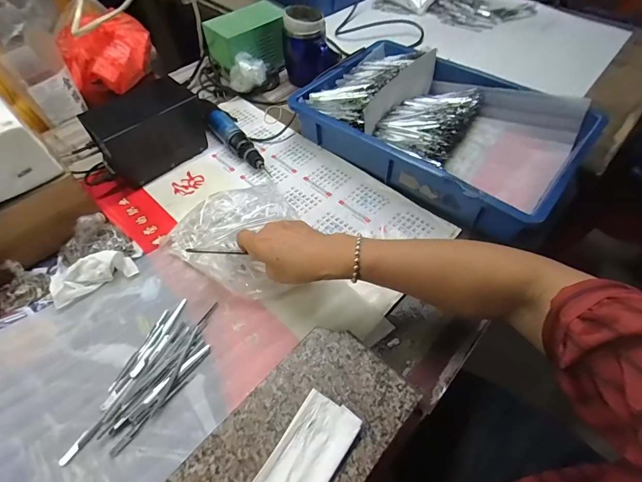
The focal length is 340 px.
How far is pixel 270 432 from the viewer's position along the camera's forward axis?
328mm

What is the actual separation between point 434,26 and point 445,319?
93.9 cm

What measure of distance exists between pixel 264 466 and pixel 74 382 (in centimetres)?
25.5

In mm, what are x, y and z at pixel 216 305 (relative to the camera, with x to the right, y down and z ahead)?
(-136, 84, 444)

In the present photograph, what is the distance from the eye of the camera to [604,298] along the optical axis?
10.24 inches

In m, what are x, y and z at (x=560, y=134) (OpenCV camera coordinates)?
(0.418, -0.185, 0.593)

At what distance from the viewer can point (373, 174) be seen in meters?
0.566

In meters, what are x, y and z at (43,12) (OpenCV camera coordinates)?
(-0.642, -0.529, 0.786)

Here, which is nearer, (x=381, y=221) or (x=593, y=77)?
(x=381, y=221)

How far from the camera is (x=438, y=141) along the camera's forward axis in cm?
52.4

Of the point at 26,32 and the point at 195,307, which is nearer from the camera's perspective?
the point at 195,307

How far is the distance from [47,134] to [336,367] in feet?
2.354

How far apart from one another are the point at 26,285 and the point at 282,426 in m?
0.392

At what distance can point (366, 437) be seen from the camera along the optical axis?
321 mm

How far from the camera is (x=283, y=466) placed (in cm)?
30.6

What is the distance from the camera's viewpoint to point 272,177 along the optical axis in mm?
585

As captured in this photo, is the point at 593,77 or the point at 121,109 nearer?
the point at 121,109

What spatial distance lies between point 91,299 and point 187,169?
26.0 cm

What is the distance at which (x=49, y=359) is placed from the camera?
1.335 ft

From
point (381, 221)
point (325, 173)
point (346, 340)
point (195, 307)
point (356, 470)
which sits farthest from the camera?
point (325, 173)

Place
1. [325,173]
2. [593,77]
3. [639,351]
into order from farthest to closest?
[593,77] → [325,173] → [639,351]

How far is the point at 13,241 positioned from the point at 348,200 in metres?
0.479

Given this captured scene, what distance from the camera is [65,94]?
0.667 meters
